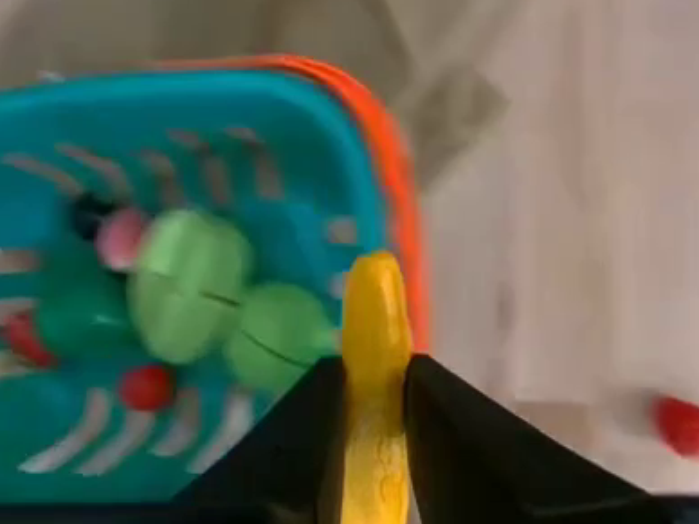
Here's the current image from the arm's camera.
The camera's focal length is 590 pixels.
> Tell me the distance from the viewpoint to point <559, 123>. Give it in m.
0.273 m
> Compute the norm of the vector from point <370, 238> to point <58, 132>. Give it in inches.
5.3 in
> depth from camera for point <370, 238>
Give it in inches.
7.7 in
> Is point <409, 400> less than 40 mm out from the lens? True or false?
False
